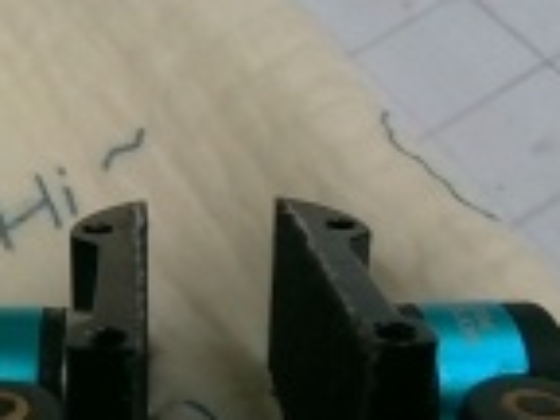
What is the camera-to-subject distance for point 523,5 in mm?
154

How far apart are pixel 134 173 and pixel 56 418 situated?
0.183 feet

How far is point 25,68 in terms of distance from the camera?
0.436 ft

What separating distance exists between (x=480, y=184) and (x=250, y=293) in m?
0.049

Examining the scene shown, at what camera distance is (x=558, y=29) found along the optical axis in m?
0.151

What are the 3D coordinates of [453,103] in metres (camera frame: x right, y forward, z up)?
(0.027, 0.143, 0.017)

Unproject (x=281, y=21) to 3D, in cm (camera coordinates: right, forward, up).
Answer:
(0.0, 13.2, 2.9)

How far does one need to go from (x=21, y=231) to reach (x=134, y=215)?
0.099 feet

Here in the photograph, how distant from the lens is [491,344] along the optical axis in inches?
3.17

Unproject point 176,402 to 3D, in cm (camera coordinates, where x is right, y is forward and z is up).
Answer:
(-1.2, 9.5, -2.2)

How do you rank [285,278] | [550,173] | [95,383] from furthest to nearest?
[550,173] → [285,278] → [95,383]

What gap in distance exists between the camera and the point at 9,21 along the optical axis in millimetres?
140

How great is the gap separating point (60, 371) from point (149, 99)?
0.186ft

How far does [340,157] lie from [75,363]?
0.051m

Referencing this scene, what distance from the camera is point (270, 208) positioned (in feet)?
0.352

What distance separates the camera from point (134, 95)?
124 mm

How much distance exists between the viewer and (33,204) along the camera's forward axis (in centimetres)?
11.6

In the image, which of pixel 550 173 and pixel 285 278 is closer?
pixel 285 278

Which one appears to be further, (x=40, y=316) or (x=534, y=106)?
(x=534, y=106)

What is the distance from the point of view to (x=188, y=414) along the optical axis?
0.094 m

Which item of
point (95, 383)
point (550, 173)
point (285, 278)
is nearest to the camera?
point (95, 383)
